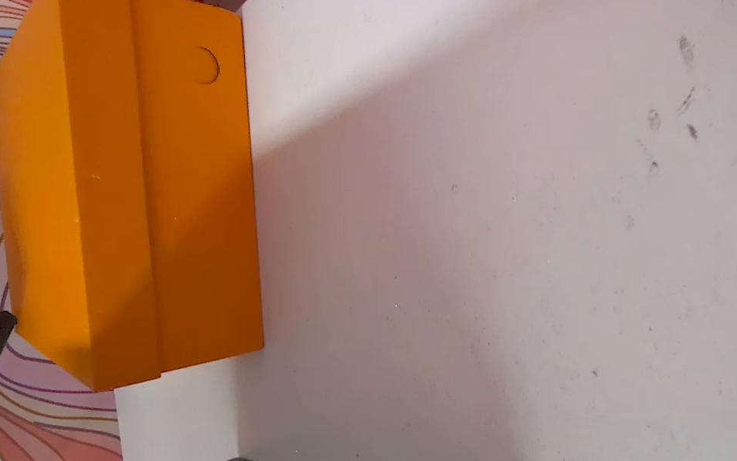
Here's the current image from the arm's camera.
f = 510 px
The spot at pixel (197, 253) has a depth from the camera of 40.6 centimeters.
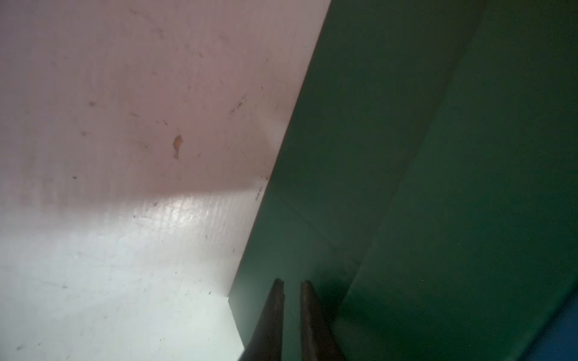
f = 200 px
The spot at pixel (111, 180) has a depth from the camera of 8.6 centimeters.
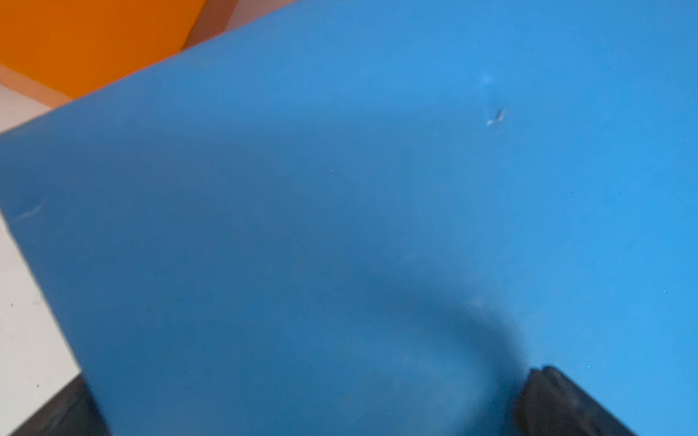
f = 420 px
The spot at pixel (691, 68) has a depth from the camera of 12.1 centimeters.
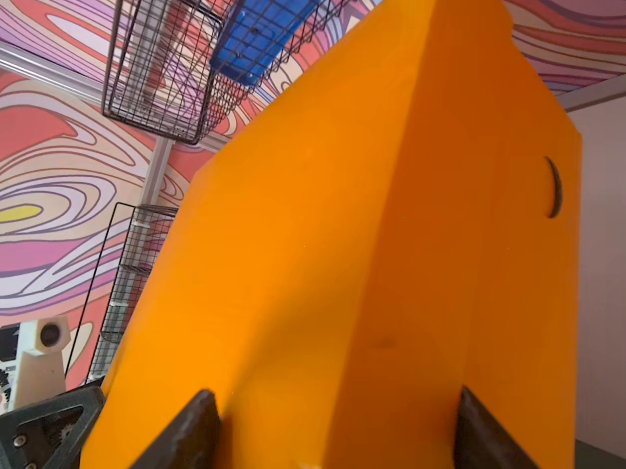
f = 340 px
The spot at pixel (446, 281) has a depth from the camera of 9.0 centimeters.
